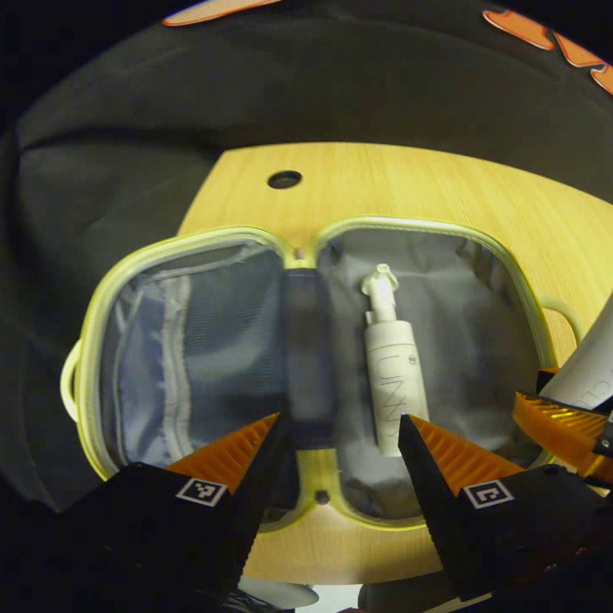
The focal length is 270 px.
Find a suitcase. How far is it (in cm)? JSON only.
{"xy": [312, 255], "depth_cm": 22.5}
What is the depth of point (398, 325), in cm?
22.8
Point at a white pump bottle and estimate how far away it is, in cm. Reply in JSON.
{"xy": [392, 375], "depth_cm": 21.3}
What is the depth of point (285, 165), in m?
0.39
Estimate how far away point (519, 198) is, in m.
0.41
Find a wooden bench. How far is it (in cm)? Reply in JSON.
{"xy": [414, 184], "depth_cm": 38.9}
